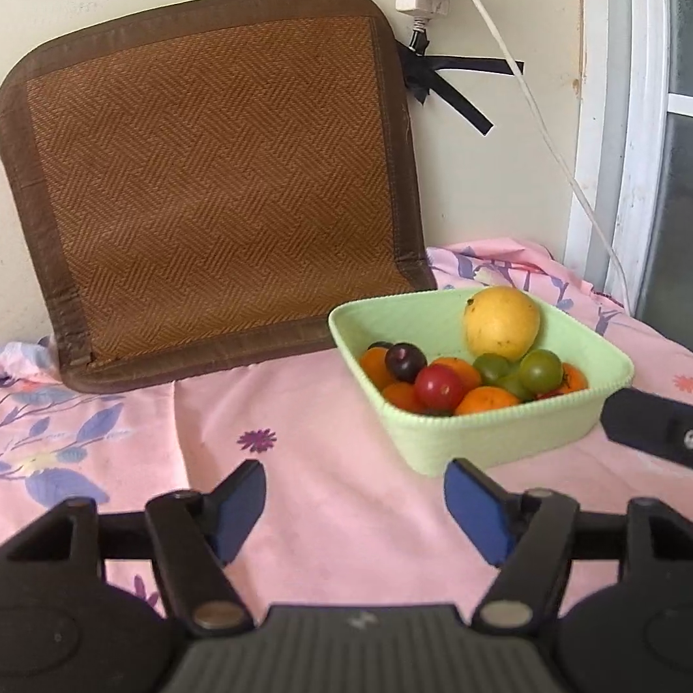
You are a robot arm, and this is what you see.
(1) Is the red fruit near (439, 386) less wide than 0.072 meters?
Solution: Yes.
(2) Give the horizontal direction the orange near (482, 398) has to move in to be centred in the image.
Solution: Left.
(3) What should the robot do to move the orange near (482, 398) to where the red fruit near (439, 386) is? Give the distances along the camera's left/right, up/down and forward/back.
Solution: Left by 0.026 meters / up by 0.007 meters / forward by 0.000 meters.
